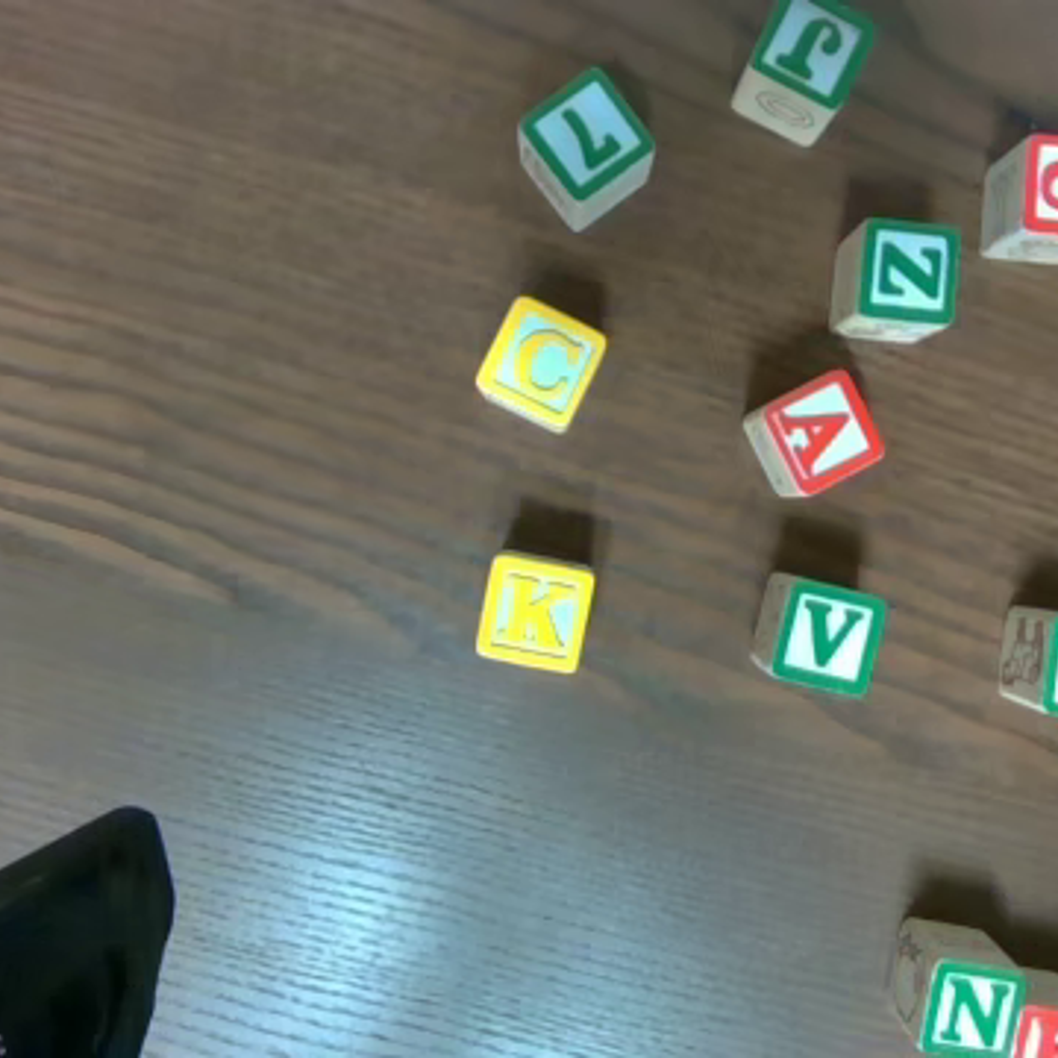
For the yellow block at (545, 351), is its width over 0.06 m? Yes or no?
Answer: no
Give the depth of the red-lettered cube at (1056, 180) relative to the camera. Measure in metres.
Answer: 0.29 m from the camera.
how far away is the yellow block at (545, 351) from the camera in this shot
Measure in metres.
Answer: 0.28 m from the camera.
